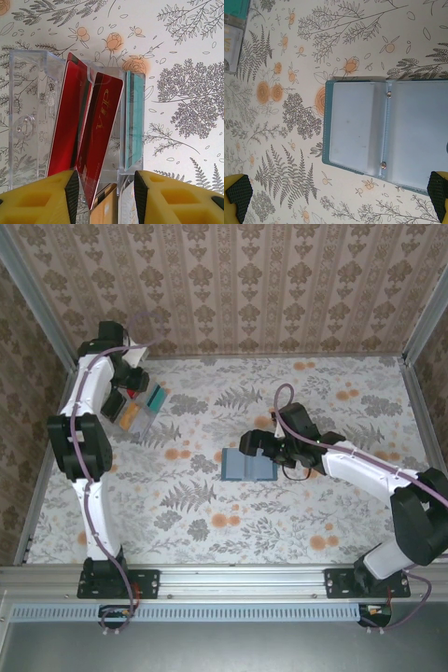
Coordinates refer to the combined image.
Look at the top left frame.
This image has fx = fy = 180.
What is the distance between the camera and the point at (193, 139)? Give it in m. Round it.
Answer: I'd estimate 0.21 m.
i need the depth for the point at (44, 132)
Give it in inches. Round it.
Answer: 8 in, roughly.
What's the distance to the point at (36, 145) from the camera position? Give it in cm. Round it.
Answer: It's 21 cm away.
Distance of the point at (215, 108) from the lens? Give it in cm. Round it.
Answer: Estimated at 21 cm.
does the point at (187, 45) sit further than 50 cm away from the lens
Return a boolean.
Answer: false
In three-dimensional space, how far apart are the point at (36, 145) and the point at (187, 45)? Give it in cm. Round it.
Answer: ~21 cm
